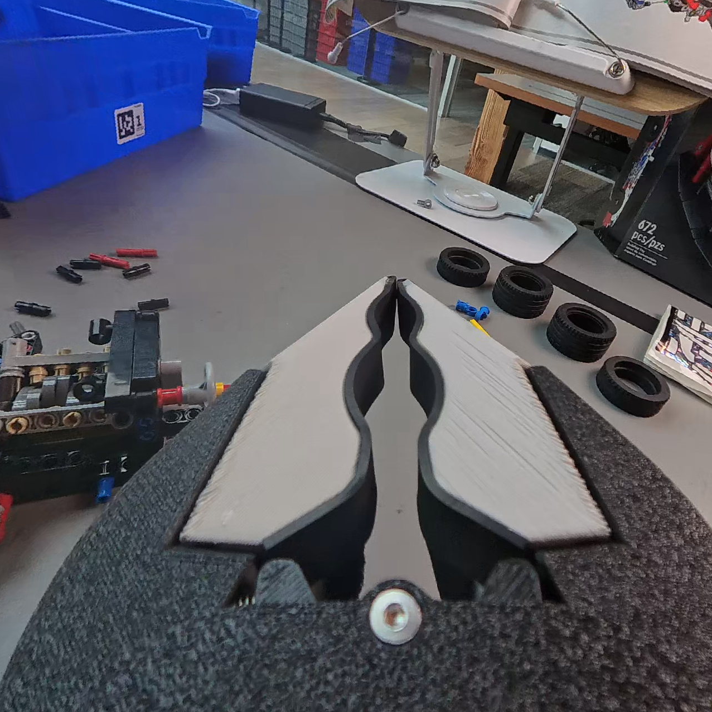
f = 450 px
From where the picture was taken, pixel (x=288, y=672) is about 0.050 m away.
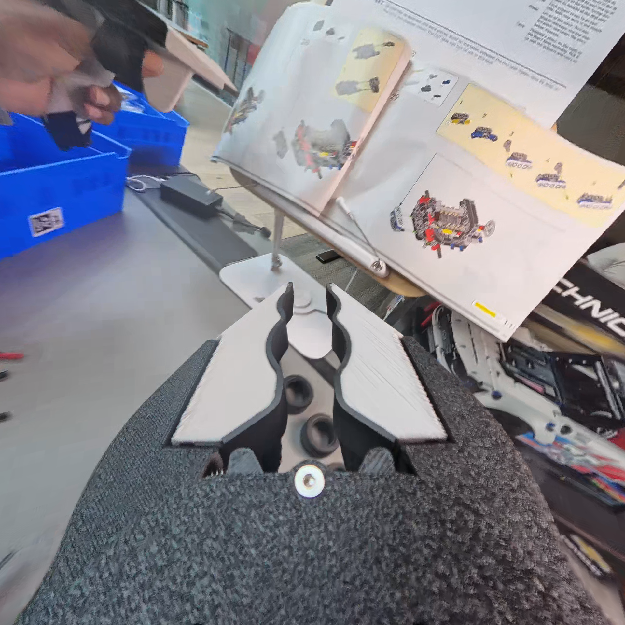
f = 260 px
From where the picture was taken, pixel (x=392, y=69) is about 0.274 m away.
